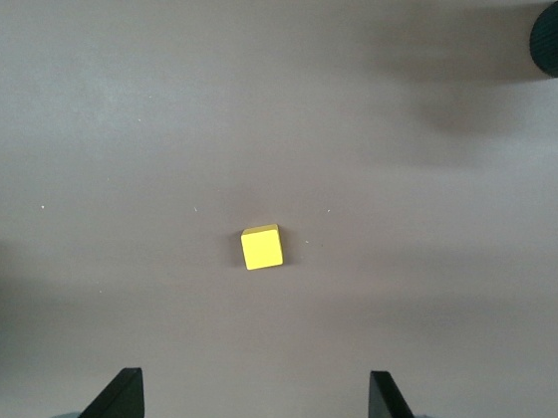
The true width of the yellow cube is 2.0 inches.
